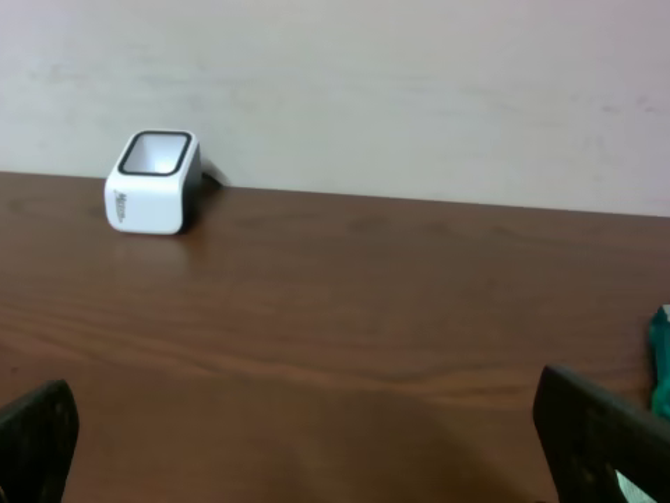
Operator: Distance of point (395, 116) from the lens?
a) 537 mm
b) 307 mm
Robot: a) 537 mm
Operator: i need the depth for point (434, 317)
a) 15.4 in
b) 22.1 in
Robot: a) 15.4 in
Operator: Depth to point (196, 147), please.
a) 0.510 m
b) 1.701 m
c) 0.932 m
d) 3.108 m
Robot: a) 0.510 m
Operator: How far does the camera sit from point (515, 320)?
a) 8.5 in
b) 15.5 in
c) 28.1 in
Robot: b) 15.5 in
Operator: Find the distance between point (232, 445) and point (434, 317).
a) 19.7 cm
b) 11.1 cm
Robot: a) 19.7 cm
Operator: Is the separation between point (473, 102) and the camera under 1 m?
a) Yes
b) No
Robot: a) Yes
